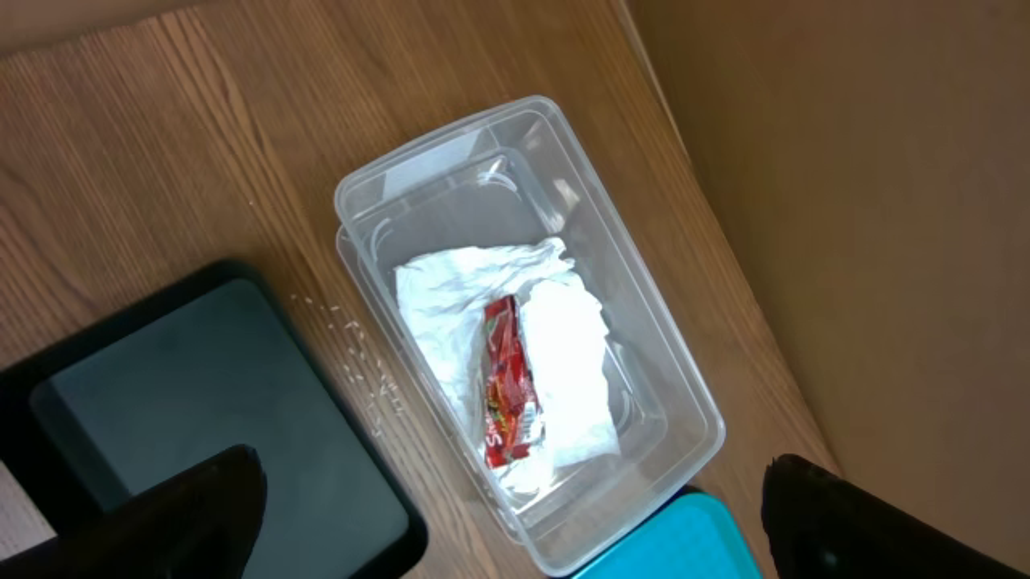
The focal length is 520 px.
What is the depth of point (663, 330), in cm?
41.7
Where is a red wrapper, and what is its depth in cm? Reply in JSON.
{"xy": [512, 407], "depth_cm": 41.3}
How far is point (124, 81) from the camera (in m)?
0.40
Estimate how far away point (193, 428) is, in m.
0.39
